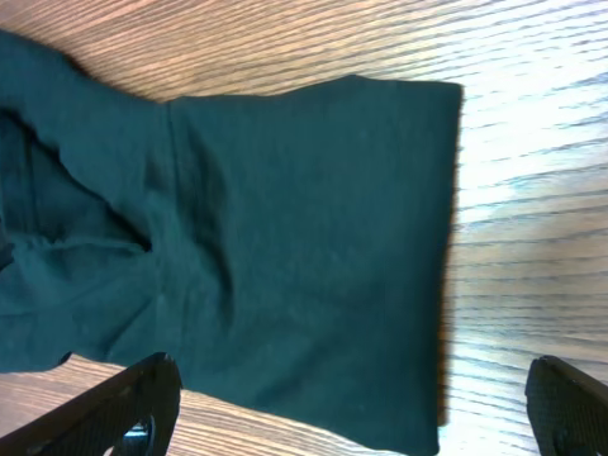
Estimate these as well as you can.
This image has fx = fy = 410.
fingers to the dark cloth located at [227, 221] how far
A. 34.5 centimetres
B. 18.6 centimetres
B

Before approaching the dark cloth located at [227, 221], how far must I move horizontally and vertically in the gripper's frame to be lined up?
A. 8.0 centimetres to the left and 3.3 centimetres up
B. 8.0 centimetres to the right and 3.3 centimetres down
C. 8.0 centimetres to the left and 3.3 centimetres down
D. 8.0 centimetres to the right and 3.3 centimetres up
C

